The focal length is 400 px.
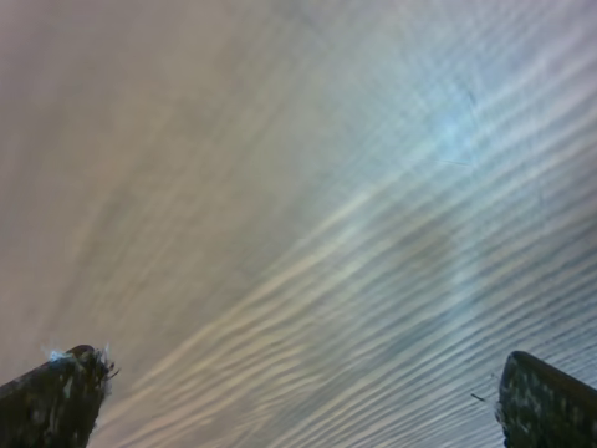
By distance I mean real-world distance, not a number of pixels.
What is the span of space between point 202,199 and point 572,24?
221mm

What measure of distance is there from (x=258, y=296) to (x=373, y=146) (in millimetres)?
119

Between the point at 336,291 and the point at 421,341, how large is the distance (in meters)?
0.053

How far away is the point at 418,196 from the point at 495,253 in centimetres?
4.6

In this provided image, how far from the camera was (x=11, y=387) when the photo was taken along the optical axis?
0.237ft

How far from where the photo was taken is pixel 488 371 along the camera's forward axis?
0.197 metres

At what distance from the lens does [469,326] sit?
0.199 m

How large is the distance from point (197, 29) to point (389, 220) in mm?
176

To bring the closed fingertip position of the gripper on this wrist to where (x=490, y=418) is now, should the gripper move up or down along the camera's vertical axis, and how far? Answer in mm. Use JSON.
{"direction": "down", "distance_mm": 63}

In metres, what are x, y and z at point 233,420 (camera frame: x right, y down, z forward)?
(-0.045, 0.136, 0.280)

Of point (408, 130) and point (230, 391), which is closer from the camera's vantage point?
point (408, 130)

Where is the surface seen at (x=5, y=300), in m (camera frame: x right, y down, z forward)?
(-0.296, 0.077, 0.411)

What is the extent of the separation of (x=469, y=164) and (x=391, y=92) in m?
0.054

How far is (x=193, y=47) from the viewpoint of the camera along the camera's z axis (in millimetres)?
265

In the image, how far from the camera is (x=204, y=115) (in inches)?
10.47

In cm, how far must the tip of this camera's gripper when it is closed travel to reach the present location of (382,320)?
13.4

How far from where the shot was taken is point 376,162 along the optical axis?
8.41 inches

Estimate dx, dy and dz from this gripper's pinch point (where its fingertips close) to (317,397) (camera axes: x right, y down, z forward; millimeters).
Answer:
(10, 71, 151)

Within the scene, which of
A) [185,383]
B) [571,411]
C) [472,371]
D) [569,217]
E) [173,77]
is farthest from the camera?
[185,383]

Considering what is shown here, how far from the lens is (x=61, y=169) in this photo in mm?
345

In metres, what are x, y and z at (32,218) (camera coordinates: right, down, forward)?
(-0.243, -0.005, 0.373)

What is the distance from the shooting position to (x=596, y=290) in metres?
0.172

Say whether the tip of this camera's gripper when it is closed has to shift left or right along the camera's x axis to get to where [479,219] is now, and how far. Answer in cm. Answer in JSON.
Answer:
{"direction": "right", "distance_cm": 8.5}

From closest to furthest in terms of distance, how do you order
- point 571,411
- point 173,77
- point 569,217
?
1. point 571,411
2. point 569,217
3. point 173,77

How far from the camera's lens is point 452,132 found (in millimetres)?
194

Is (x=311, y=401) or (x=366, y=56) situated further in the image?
(x=311, y=401)

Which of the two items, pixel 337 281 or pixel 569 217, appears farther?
pixel 337 281
